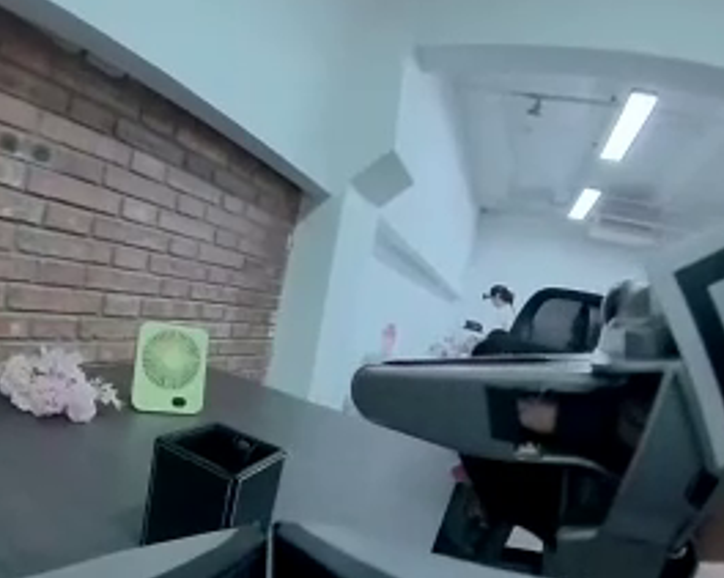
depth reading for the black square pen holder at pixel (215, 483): 0.29 m.
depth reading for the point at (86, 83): 0.71 m.
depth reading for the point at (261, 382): 1.60 m.
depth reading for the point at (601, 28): 1.43 m.
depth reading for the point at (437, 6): 1.65 m.
